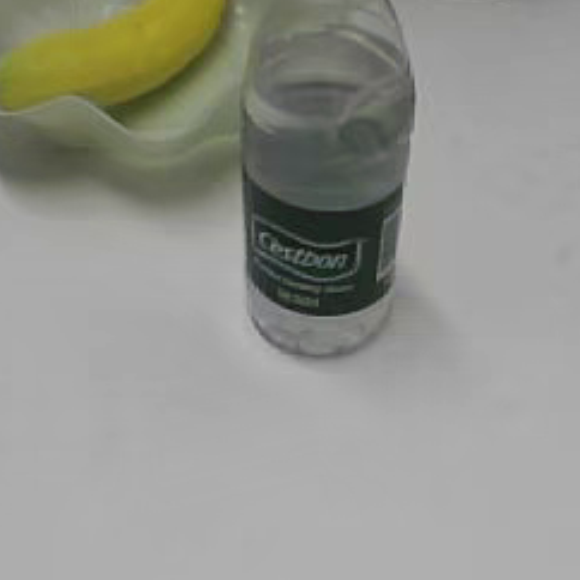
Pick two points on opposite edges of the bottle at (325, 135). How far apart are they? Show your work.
Real size ~ 5.7 cm
Endpoints: (243, 135), (411, 135)
Size in the image = 411 - 243 = 168 px
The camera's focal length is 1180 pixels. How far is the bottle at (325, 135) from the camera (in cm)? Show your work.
Depth = focal length * real size / size in the image = 1180 * 5.7 / 168 = 40.0 cm
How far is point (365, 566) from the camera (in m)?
0.412
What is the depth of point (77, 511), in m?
0.421
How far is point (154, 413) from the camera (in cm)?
45.0
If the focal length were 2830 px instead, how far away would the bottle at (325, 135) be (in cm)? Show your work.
Depth = focal length * real size / size in the image = 2830 * 5.7 / 168 = 96.0 cm
